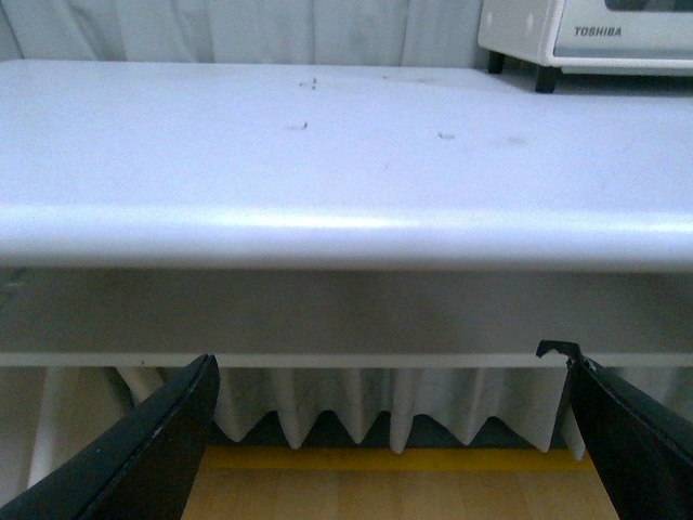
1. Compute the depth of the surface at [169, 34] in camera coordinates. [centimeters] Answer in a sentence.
The z-distance from the camera to the surface at [169, 34] is 56.9 cm.
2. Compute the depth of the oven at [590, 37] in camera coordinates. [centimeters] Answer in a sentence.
The camera is separated from the oven at [590, 37] by 41.3 cm.
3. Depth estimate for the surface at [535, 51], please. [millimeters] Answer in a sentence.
The surface at [535, 51] has a depth from the camera of 426 mm.
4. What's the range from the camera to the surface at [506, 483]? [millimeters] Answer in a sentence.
From the viewpoint of this photo, the surface at [506, 483] is 875 mm away.
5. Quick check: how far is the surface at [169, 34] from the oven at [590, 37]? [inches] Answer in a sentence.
A straight line from the surface at [169, 34] to the oven at [590, 37] would be 19.8 in long.
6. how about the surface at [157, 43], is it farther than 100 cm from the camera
nope
